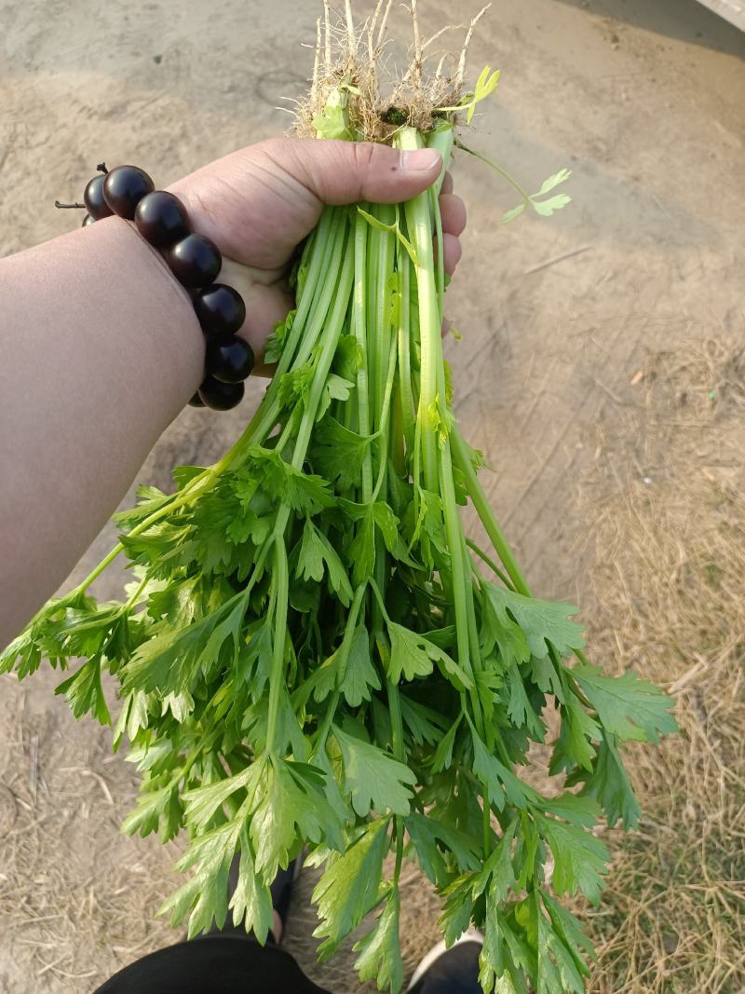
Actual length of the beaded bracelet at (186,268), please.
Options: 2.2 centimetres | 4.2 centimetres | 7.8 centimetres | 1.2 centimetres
7.8 centimetres
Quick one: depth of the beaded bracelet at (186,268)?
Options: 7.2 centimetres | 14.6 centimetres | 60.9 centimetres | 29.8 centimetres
29.8 centimetres
